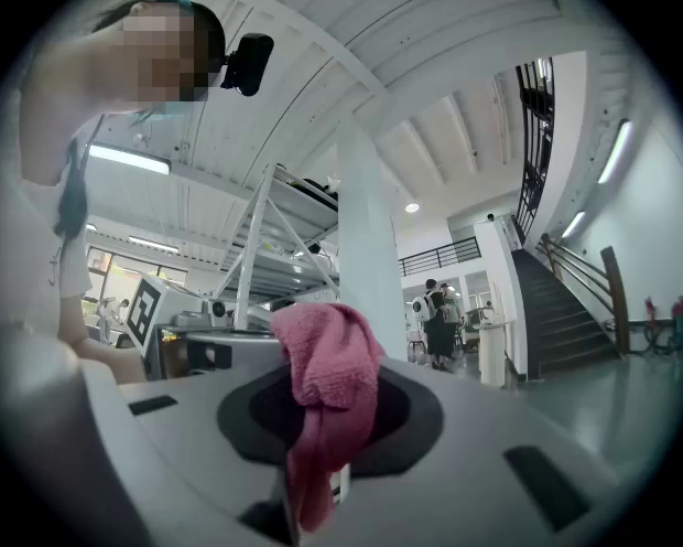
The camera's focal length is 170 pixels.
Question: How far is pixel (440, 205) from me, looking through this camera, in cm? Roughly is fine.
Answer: around 616 cm

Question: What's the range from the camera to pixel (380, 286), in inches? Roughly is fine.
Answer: around 27 in

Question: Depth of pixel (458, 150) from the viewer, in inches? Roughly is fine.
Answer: around 171 in

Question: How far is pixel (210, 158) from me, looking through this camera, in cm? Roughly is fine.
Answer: around 137 cm

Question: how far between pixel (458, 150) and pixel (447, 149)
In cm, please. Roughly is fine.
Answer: around 44 cm

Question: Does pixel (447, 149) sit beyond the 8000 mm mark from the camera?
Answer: no

